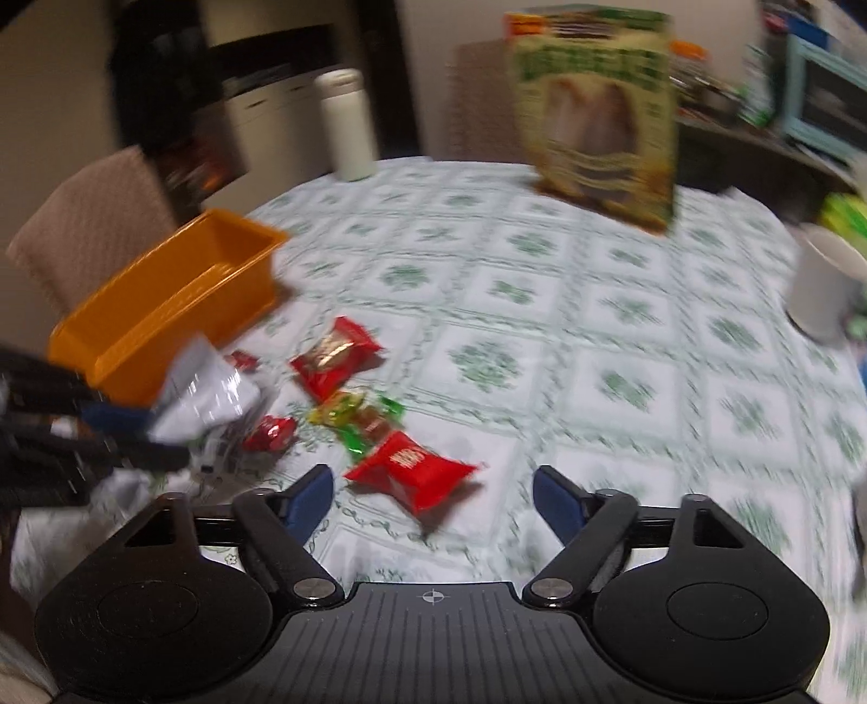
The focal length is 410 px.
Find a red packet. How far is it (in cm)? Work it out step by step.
Pixel: (326, 365)
Endpoints: (319, 341), (351, 376)
Size in the image = sqrt((351 - 319)^2 + (376 - 341)^2) = 47 px
Real size ≈ 3.3 cm
Depth = focal length * real size / size in the image = 410 * 3.3 / 47 = 28.8 cm
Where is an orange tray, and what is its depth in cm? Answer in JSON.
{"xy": [215, 267], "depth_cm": 44.9}
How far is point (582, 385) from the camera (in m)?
0.26
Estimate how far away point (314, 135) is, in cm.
236.3
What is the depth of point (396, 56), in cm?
230.5
